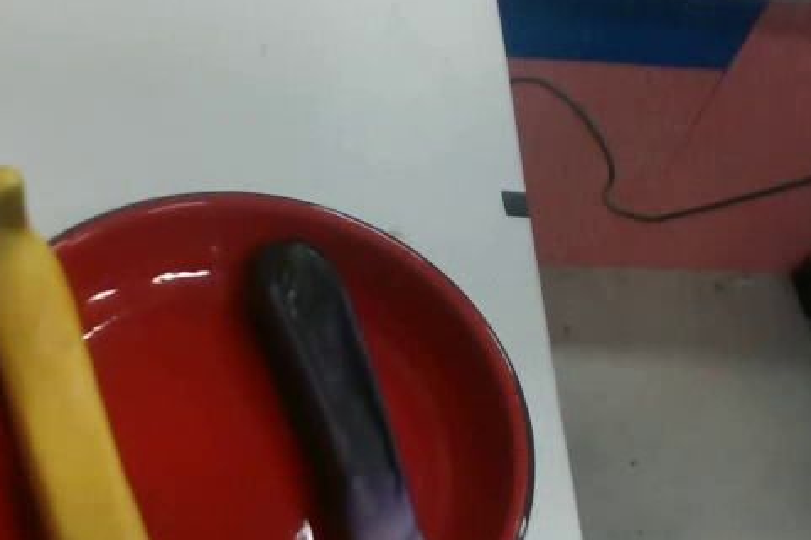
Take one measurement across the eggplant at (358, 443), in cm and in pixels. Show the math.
Real size ≈ 3.7 cm
Opposite edges: (308, 461), (391, 432)
Apparent size = √((391 - 308)² + (461 - 432)²) = 88 px
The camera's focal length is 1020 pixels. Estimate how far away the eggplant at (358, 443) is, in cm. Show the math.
Depth = focal length · real size / apparent size = 1020 · 3.7 / 88 = 42.9 cm
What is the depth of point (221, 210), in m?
0.471
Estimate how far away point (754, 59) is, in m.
1.014
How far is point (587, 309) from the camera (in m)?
1.281
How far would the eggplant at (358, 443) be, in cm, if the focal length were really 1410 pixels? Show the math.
Depth = focal length · real size / apparent size = 1410 · 3.7 / 88 = 59.3 cm
